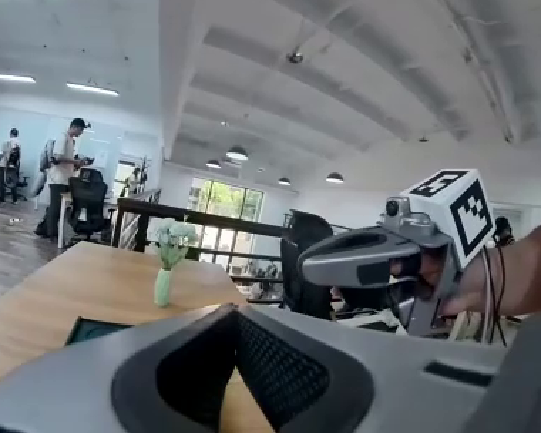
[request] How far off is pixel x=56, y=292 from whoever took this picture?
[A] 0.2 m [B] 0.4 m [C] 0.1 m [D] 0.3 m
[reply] B
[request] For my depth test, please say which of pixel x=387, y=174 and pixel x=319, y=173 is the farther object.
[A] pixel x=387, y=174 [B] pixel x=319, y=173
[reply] B
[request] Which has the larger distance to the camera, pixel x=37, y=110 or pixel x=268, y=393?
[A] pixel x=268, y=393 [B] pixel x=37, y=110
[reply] B
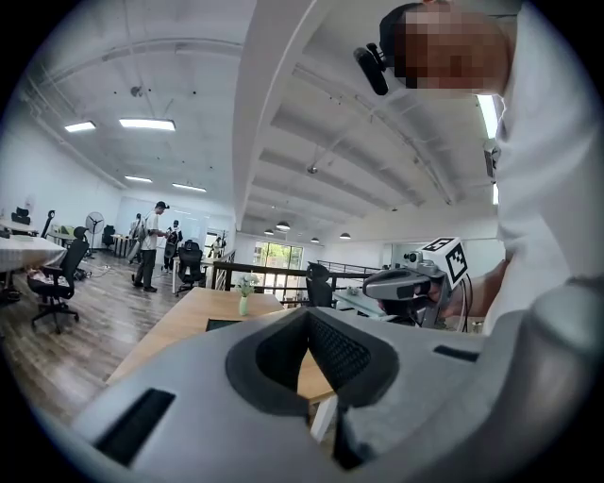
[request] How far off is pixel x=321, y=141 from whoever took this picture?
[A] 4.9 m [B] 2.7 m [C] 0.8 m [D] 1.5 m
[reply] B
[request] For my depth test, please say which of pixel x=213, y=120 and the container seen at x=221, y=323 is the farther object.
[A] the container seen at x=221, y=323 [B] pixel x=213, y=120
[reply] B
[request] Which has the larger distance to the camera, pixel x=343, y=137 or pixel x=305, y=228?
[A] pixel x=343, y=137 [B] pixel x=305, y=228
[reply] B
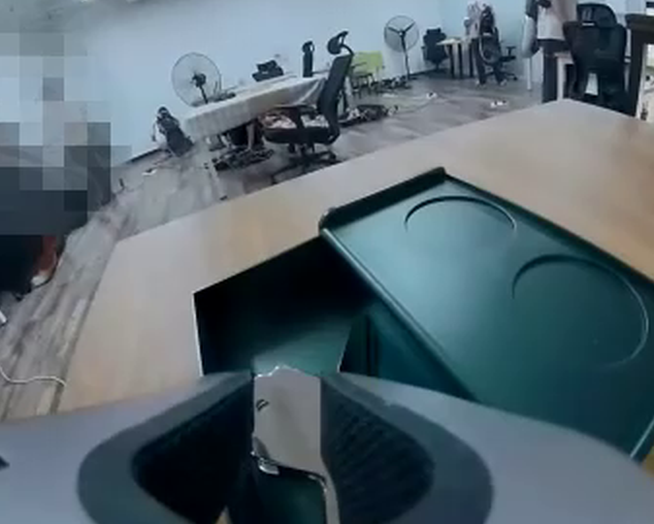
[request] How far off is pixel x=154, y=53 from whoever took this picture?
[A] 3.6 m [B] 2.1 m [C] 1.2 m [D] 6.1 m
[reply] A
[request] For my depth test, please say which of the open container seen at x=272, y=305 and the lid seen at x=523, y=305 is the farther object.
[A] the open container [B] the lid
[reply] A
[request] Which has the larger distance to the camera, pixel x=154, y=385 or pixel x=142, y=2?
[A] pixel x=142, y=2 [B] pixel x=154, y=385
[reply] A
